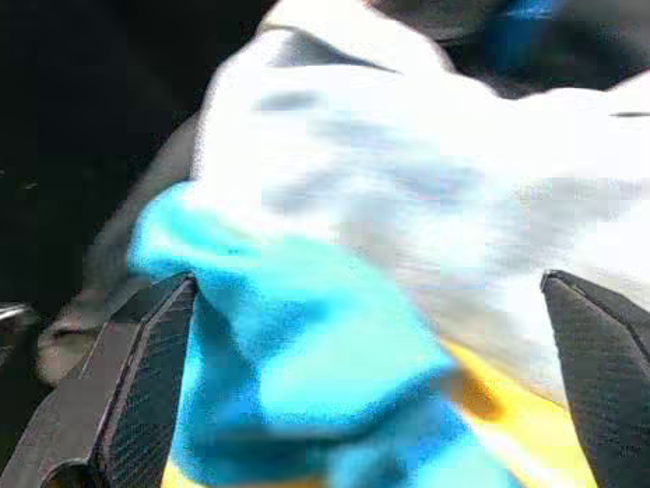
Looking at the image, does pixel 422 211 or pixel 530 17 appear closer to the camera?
pixel 422 211

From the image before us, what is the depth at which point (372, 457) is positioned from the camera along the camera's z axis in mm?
110

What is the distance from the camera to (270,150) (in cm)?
13.4

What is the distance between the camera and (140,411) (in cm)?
8.0

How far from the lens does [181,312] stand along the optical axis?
4.08 inches

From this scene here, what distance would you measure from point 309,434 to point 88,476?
4.5cm

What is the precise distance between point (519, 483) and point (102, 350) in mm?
81

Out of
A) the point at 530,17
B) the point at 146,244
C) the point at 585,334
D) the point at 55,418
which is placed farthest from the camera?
the point at 530,17

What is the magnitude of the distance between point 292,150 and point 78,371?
72 millimetres

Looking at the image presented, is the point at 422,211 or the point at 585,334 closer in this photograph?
the point at 585,334

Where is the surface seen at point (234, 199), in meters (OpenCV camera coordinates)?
(-0.021, -0.010, 0.128)

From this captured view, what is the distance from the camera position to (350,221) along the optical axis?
13.1 cm

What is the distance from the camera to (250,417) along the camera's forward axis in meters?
0.106

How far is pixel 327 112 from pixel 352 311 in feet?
0.156

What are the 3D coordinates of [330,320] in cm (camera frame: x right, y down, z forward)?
(0.1, 1.4, 10.9)

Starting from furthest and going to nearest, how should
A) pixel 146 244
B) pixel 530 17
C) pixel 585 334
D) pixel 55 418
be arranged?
pixel 530 17 → pixel 146 244 → pixel 585 334 → pixel 55 418

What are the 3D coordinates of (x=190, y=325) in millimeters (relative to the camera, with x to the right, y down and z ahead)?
(-28, 17, 117)

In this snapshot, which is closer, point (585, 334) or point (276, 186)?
point (585, 334)

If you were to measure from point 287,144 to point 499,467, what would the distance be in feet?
0.267

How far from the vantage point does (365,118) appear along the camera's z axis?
0.127 metres

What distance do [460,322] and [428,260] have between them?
0.051 feet

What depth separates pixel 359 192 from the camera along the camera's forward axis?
0.432 feet

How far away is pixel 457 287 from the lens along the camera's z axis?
5.01 inches
